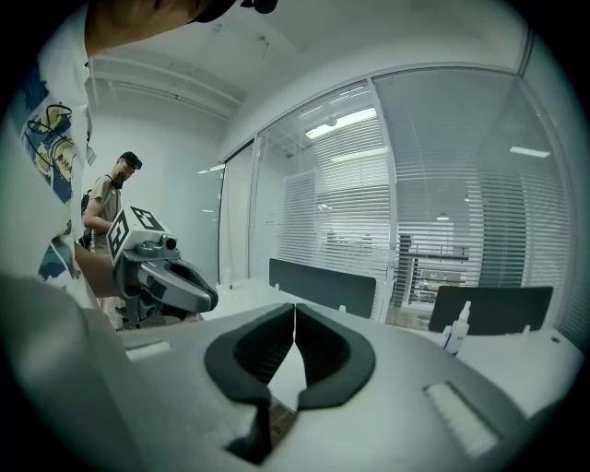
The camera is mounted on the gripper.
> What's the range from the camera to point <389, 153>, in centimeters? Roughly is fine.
~60 cm.
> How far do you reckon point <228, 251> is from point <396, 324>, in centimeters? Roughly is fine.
~186 cm.
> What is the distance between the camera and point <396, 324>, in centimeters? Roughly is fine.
~55 cm.
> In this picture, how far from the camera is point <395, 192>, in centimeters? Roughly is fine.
~59 cm.
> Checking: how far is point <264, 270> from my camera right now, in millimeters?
~1200 mm.
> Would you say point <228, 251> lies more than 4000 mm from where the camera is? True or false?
False.
